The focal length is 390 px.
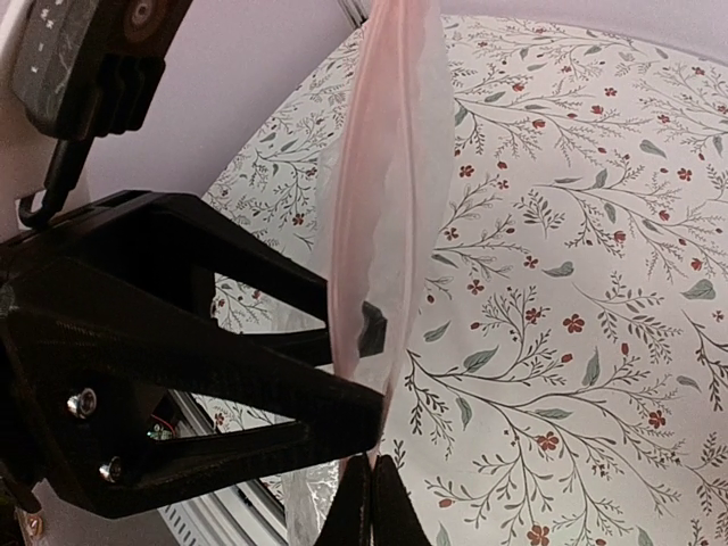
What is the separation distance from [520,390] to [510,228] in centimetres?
15.1

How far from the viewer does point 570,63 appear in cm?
40.7

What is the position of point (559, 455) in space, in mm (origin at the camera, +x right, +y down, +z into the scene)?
(144, 137, 241)

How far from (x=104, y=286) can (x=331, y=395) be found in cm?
5.1

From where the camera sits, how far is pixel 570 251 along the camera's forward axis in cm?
30.9

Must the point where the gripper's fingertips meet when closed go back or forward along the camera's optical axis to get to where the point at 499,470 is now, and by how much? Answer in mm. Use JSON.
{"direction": "forward", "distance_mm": 161}

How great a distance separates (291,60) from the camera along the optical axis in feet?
2.17

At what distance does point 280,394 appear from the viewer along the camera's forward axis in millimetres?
71

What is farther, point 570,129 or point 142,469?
point 570,129

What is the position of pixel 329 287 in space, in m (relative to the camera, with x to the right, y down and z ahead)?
(-0.010, 0.005, 0.107)

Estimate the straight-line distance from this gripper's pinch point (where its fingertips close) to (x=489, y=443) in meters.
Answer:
0.21

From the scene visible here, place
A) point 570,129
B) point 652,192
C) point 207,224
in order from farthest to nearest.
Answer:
point 570,129, point 652,192, point 207,224

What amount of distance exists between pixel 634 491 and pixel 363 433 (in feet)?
0.86

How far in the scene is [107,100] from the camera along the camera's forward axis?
7.0 cm

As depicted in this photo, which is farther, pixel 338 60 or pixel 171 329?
pixel 338 60

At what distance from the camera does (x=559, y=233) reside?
0.32 metres

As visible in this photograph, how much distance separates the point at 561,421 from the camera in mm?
252

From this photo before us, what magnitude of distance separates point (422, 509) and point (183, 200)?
27.7 cm

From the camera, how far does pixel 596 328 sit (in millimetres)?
271

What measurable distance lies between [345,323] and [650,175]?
1.187ft

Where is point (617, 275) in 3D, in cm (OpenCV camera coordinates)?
(21.3, 0.4, 28.1)

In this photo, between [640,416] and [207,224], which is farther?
[640,416]

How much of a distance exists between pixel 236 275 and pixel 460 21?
0.64 metres

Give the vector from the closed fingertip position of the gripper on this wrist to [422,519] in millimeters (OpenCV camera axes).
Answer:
(44, 143, 166)

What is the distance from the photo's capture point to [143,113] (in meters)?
0.09

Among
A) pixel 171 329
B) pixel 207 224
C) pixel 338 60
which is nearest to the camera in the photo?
pixel 171 329

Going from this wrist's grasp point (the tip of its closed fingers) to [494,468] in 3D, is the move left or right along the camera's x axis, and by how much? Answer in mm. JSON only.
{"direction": "right", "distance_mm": 96}
